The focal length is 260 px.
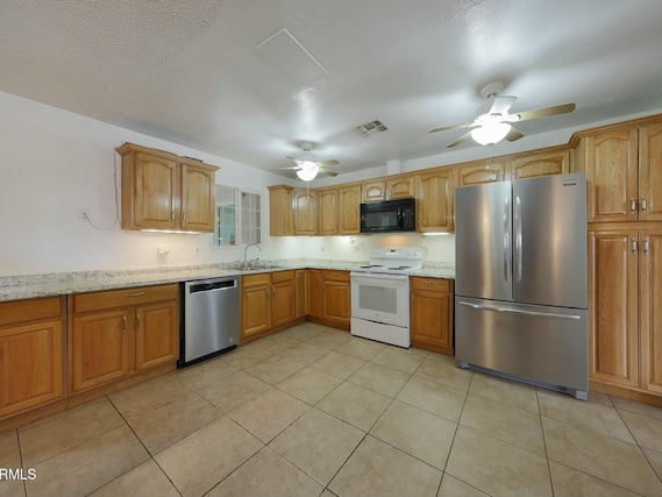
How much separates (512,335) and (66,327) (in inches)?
146

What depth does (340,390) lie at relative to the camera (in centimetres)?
227

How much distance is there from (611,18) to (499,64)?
54 centimetres

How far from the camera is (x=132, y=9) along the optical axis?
4.64 ft

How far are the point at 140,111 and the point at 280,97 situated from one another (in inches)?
56.0

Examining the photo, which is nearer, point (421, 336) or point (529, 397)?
point (529, 397)

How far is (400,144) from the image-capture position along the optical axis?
343cm

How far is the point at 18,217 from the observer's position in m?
2.18

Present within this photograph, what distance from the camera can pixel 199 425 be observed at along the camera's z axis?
1.81 meters

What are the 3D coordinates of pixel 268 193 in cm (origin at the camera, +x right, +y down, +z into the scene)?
(-111, -96, 453)

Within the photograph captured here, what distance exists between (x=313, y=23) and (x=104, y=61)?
5.03 ft

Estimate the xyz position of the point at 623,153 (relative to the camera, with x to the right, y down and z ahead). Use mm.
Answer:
(2365, -773, 2170)

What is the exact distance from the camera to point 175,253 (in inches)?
127

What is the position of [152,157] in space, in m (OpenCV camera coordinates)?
(-1.91, -0.97, 2.73)

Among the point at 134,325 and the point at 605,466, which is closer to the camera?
the point at 605,466

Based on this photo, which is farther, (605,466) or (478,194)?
(478,194)

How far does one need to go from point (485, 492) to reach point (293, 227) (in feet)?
12.6

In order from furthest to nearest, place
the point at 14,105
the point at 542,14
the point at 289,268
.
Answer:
the point at 289,268, the point at 14,105, the point at 542,14

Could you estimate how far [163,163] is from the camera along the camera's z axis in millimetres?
2804

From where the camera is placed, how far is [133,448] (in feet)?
5.23

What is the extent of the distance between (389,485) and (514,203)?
2.39 m

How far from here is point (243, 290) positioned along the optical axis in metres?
3.25

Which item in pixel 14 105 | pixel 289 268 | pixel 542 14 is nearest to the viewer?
pixel 542 14
